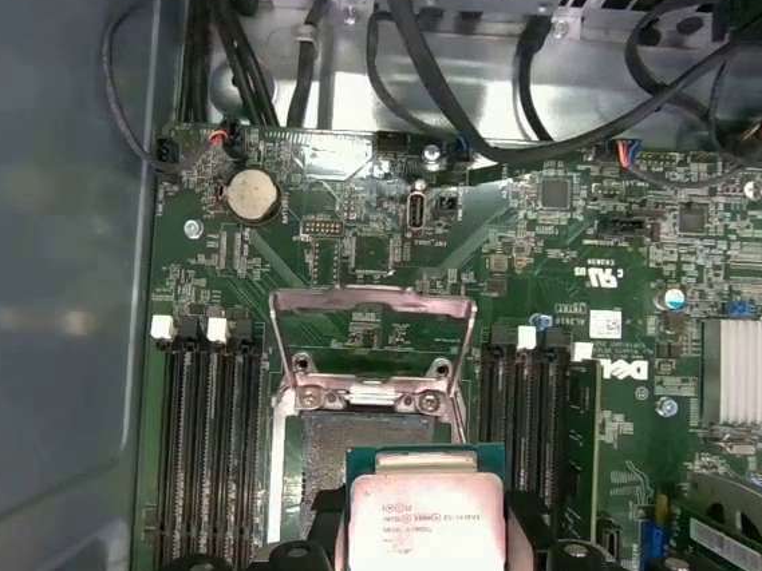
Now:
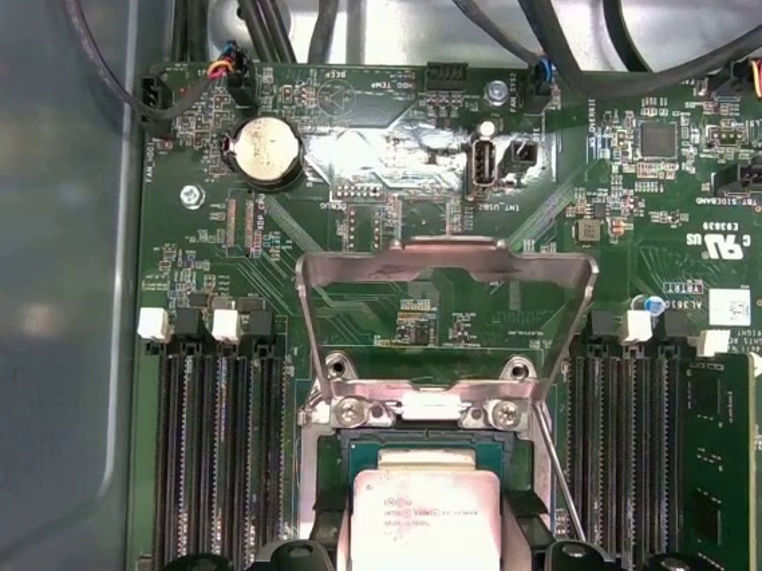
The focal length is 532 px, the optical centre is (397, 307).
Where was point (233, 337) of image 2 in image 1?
[223, 339]
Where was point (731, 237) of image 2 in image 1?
[609, 270]
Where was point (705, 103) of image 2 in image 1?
[592, 166]
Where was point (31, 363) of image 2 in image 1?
[77, 354]
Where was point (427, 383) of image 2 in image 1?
[370, 377]
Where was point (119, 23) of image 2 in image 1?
[141, 96]
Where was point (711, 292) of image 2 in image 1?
[592, 312]
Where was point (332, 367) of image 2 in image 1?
[298, 363]
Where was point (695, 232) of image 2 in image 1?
[581, 265]
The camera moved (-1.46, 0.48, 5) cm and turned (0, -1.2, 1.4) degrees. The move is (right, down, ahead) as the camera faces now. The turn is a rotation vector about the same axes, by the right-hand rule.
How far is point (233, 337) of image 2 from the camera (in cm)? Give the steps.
Same point in image 1: (223, 339)
Lens distortion: small
Without the rotation = (223, 339) rotated by (0, 1.2, -1.4) degrees = (236, 343)
Disparity in y = 343 − 337 = 6 px, too small to triangulate
Depth by eye ≈ 14.8 cm
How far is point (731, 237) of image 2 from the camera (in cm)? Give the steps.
Same point in image 1: (609, 270)
Lens distortion: small
Without the rotation = (609, 270) rotated by (0, 1.2, -1.4) degrees = (621, 264)
Disparity in x = 621 − 731 = -110 px
Pixels from centre = 621 − 397 = 224 px
Depth = (focal length × move right − pixels from centre × move ahead) / disparity = (532 × (-1.46) − 224 × 5) / (-110) = (-776.72 − 1120) / (-110) = -1896.72 / (-110) = 17.2 cm
